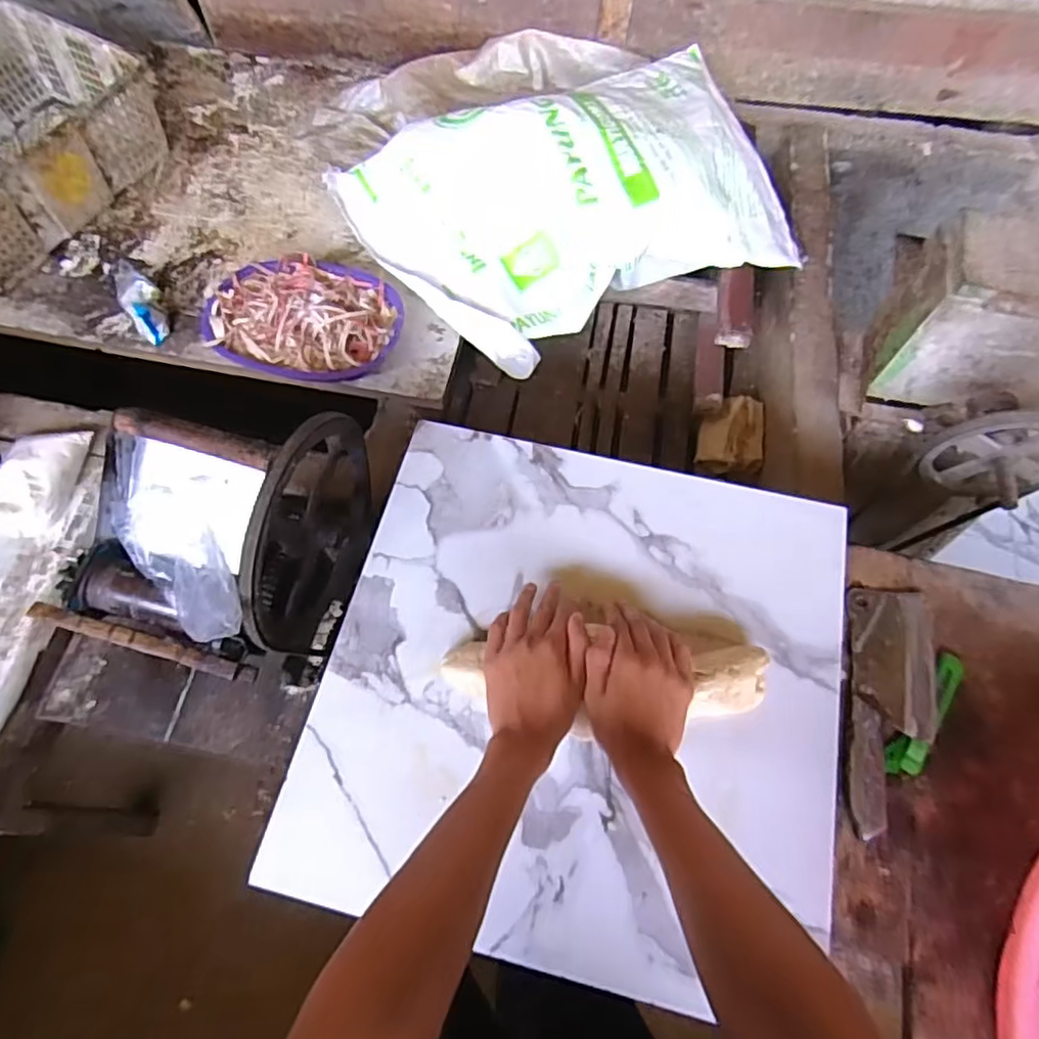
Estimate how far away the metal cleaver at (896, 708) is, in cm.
63.2
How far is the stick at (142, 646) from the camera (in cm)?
64.4
